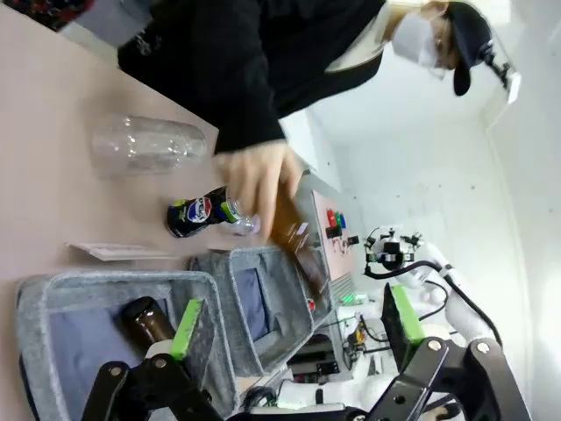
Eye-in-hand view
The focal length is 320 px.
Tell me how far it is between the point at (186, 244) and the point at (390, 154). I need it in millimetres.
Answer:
3499mm
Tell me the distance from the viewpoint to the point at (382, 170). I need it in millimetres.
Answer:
3637mm
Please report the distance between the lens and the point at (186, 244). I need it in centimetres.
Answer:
53.7cm
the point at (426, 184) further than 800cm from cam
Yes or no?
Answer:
No
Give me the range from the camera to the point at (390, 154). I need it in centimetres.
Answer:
361.3cm
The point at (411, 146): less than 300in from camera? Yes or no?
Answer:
Yes
